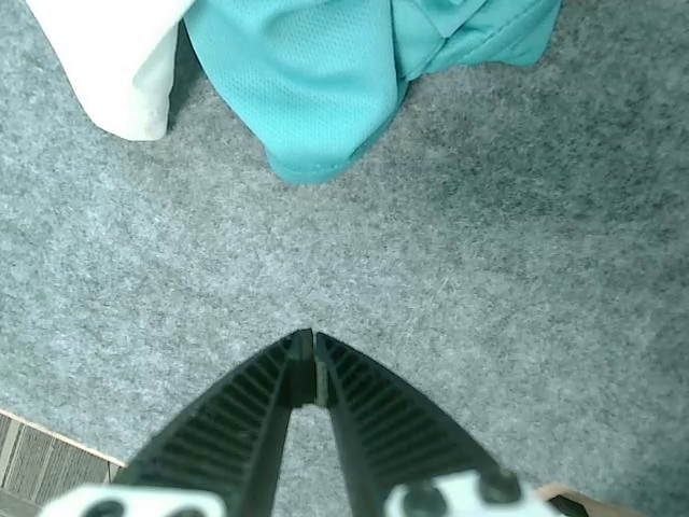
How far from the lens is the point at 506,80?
0.18m

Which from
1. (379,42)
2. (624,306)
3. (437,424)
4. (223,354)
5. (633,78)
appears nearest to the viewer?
(437,424)

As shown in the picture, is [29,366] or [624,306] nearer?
[624,306]

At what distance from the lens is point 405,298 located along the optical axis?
20.2 centimetres

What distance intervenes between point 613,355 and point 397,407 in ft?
0.47

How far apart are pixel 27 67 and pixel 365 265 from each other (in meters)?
0.15

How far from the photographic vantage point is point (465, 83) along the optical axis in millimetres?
177

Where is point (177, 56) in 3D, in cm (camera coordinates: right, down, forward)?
(-6.2, -7.6, 18.2)

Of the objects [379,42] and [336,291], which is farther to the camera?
[336,291]

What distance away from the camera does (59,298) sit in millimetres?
213

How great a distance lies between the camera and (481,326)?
0.665 ft

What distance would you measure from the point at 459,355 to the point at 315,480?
9.2 cm

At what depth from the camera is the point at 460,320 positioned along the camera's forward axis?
0.665 feet

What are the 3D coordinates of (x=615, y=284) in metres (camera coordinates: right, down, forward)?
(0.108, 0.010, 0.193)

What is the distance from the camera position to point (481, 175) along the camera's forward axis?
18.6 cm

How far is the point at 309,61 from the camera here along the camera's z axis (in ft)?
0.48

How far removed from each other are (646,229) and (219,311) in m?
0.17

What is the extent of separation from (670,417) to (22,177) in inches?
11.34

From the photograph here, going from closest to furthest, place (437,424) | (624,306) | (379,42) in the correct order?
(437,424)
(379,42)
(624,306)

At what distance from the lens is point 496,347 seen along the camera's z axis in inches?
8.06

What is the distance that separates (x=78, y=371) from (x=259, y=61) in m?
0.16

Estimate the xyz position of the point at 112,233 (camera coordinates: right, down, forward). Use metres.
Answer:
(-0.096, -0.011, 0.204)

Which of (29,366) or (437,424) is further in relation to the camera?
(29,366)
